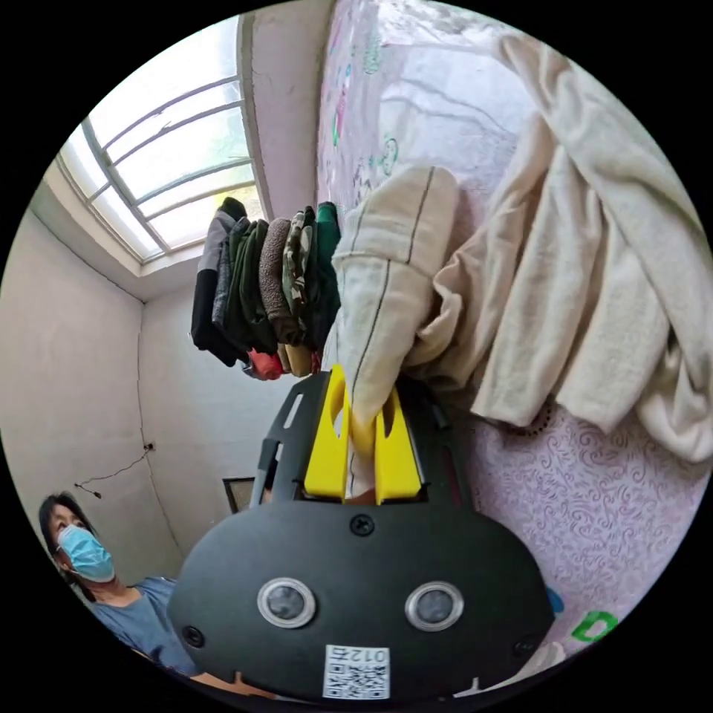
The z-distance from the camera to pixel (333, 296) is 1.8 feet.
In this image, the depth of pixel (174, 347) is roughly 8.1 feet.
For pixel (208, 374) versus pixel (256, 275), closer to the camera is pixel (256, 275).
